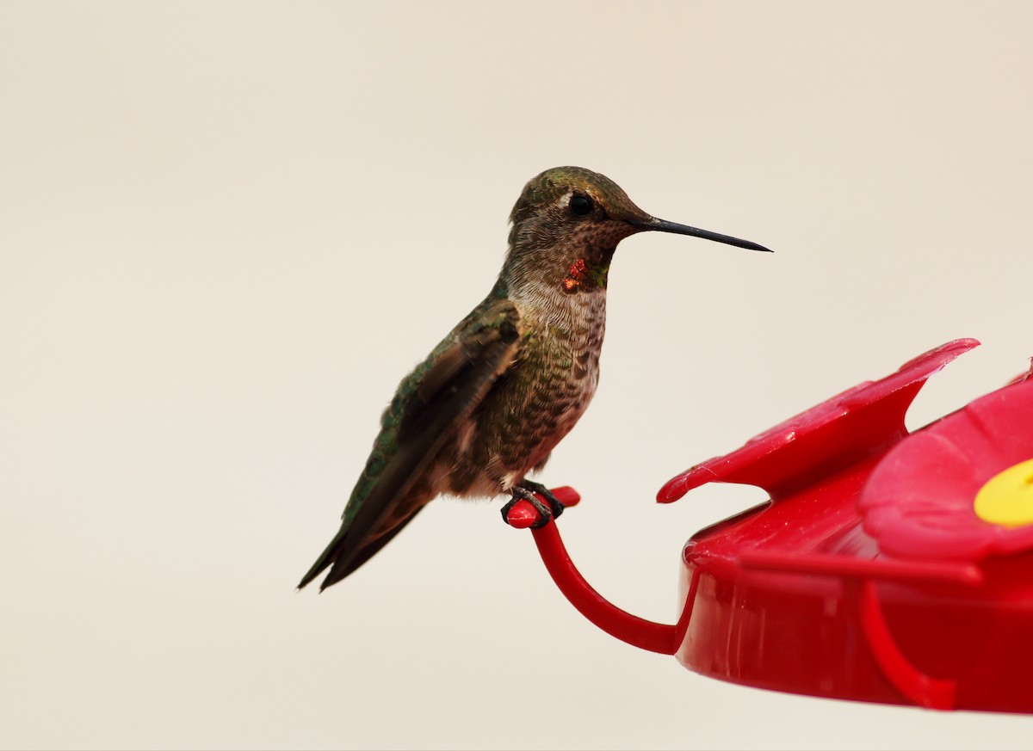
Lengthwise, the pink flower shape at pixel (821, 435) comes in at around 0.042 m.
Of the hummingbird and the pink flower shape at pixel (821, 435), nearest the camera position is the pink flower shape.
